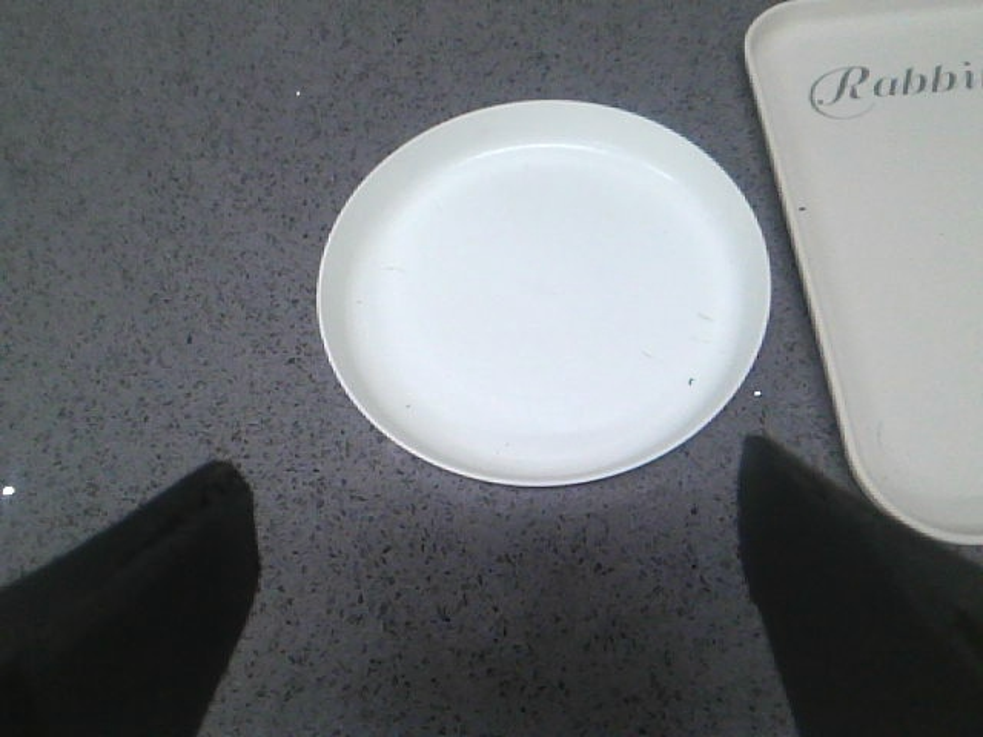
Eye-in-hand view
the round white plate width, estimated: 183 mm.
